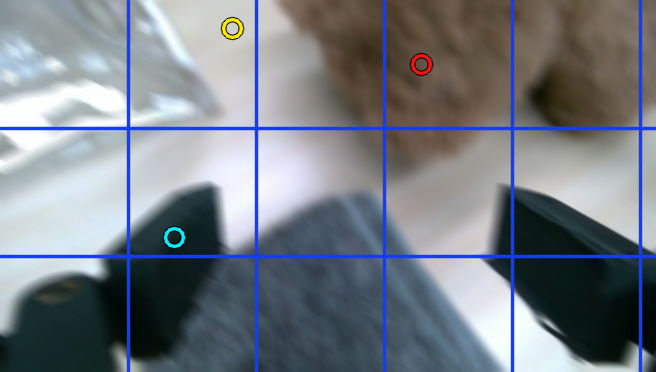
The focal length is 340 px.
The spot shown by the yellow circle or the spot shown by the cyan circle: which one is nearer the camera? The spot shown by the cyan circle.
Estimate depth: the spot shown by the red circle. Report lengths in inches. Roughly 6.6 inches.
